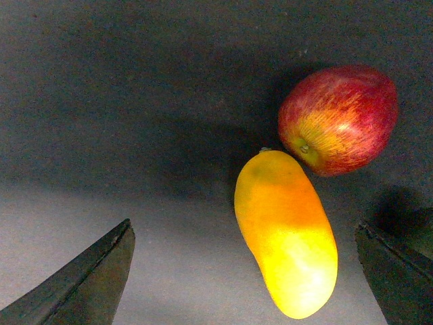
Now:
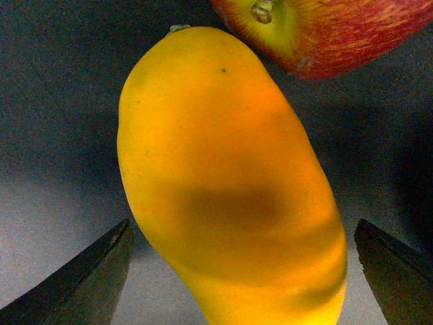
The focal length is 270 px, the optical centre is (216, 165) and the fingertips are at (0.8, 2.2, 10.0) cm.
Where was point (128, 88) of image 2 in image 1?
[246, 174]
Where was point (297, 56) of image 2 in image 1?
[318, 168]
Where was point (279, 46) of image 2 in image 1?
[310, 162]
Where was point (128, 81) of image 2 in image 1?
[247, 171]
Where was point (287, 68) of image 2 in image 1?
[313, 171]
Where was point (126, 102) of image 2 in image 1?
[248, 180]
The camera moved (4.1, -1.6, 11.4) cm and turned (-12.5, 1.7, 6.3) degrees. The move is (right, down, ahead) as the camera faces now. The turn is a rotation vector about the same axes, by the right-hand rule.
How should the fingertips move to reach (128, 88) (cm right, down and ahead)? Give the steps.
Same point in image 1: (246, 174)
Lens distortion: small
Without the rotation = (246, 174) rotated by (12.5, -1.7, -6.3) degrees = (236, 112)
Parallax in x = 236 − 128 = 108 px
Pixels from centre = 236 − 216 = 20 px
Depth = (focal length × move right − pixels from centre × move ahead) ÷ parallax = (270 × 4.1 − 20 × 11.4) ÷ 108 = (1107 − 228) ÷ 108 = 879 ÷ 108 = 8.1 cm
Right of the camera = (x − centre x) × depth ÷ focal length = (128 − 216) × 8.1 ÷ 270 = -2.6 cm
Down from the camera = (y − centre y) × depth ÷ focal length = (88 − 165) × 8.1 ÷ 270 = -2.3 cm
From the fingertips = (right, down, depth) − fingertips = (-2.6, -2.3, 8.1) − (0.8, 2.2, 10.0) = (-3.4, -4.5, -1.9) cm
Between the fingers? no
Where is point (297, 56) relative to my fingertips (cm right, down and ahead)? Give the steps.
Same point in image 1: (318, 168)
Lens distortion: small
Without the rotation = (318, 168) rotated by (12.5, -1.7, -6.3) degrees = (308, 98)
Parallax in y = 98 − 56 = 42 px
Pixels from centre = 98 − 165 = -67 px
Depth = (focal length × move down − pixels from centre × move ahead) ÷ parallax = (270 × (-1.6) − (-67) × 11.4) ÷ 42 = (-432 − (-763.8)) ÷ 42 = 331.8 ÷ 42 = 7.9 cm
Right of the camera = (x − centre x) × depth ÷ focal length = (297 − 216) × 7.9 ÷ 270 = 2.4 cm
Down from the camera = (y − centre y) × depth ÷ focal length = (56 − 165) × 7.9 ÷ 270 = -3.2 cm
From the fingertips = (right, down, depth) − fingertips = (2.4, -3.2, 7.9) − (0.8, 2.2, 10.0) = (1.6, -5.4, -2.1) cm
Between the fingers? no
